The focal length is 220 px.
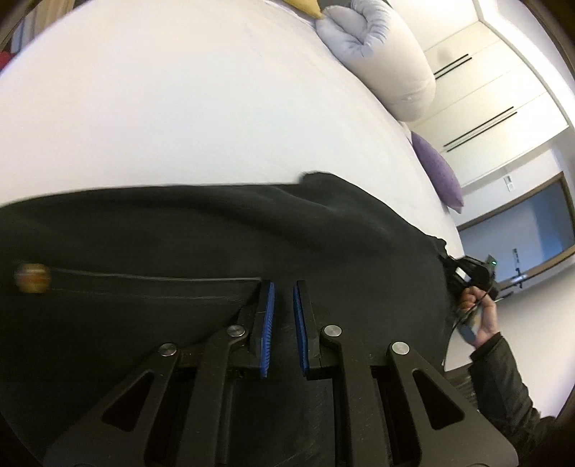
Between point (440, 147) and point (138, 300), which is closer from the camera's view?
point (138, 300)

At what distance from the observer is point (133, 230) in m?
0.099

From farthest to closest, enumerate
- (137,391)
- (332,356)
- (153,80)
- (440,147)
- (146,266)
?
(440,147)
(153,80)
(146,266)
(332,356)
(137,391)

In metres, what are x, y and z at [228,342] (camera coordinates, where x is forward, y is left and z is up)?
(0.070, 0.020, -0.038)

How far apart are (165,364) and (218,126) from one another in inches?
7.29

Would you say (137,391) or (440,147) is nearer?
(137,391)

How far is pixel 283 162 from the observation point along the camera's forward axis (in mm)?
214

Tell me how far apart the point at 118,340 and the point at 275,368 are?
0.082 meters

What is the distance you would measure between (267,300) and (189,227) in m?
0.059

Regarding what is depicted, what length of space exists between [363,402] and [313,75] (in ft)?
1.800

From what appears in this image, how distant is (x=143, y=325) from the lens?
0.277 feet

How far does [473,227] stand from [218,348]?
9.409 feet

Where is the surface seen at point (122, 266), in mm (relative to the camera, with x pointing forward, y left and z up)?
(89, 80, -16)

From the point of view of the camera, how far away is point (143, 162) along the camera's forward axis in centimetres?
12.2

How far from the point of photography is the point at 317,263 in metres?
0.156

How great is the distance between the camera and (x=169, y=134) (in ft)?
0.465

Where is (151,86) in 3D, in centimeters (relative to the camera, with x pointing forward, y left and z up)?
(14.1, 11.9, 13.3)

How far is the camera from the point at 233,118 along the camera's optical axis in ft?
0.632

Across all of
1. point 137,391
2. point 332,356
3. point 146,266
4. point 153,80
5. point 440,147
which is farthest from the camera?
point 440,147

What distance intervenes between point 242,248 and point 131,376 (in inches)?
3.69

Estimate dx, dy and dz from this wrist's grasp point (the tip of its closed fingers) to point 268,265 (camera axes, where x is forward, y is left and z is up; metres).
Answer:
(0.005, 0.009, 0.016)

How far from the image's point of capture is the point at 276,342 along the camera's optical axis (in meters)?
0.112

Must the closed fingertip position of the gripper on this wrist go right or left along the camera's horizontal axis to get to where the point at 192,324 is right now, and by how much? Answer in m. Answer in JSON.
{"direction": "left", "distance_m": 0.045}

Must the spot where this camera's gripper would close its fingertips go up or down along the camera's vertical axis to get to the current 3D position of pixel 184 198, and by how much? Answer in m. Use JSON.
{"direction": "up", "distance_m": 0.055}

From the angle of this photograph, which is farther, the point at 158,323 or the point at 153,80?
the point at 153,80

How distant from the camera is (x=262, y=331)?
0.079 m

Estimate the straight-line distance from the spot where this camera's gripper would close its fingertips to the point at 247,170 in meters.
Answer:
0.105
